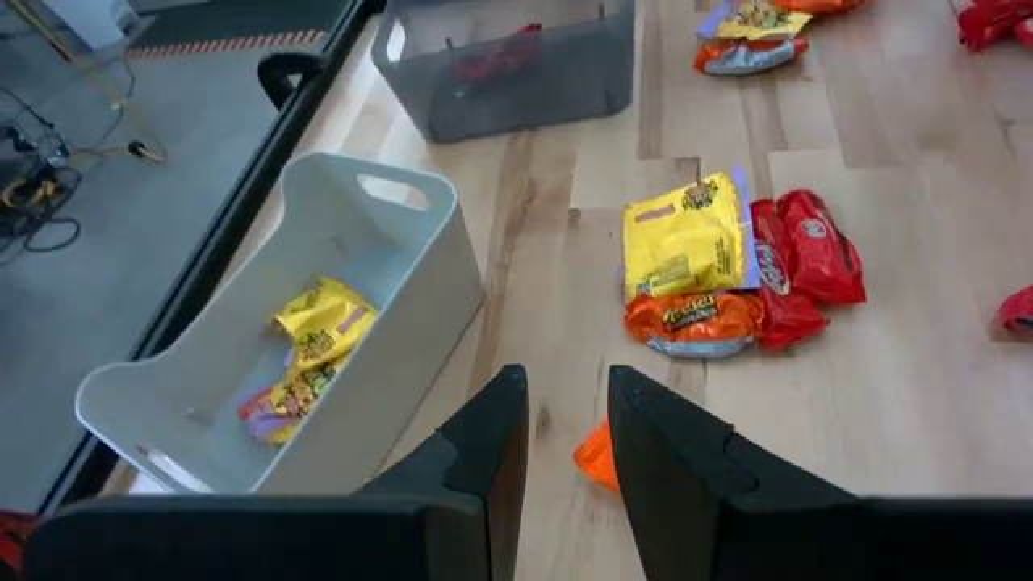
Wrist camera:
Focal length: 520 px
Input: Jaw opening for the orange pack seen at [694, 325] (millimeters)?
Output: 33
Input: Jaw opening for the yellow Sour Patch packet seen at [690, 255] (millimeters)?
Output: 73
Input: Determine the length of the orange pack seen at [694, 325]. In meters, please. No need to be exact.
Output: 0.07
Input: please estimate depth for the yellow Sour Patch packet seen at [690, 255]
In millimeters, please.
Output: 286
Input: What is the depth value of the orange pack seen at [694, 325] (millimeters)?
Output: 274
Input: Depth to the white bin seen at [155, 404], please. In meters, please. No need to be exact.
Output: 0.30
